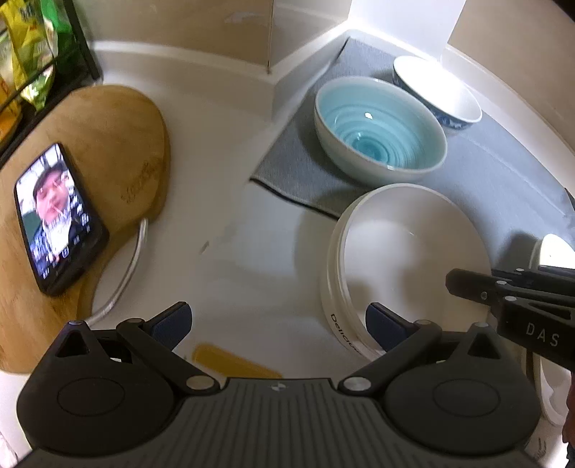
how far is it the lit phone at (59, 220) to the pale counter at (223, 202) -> Somewhere around 15cm.
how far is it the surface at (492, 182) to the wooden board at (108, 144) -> Somewhere around 46cm.
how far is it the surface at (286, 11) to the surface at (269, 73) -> Somewhere around 7cm.
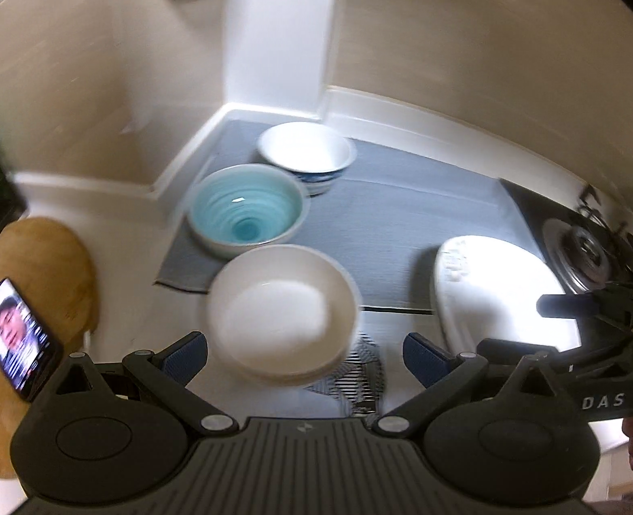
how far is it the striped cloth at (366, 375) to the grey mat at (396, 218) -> Somewhere around 23cm.
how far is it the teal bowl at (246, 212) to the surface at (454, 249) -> Somewhere around 25cm.
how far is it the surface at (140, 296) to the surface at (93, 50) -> Somewhere around 26cm.
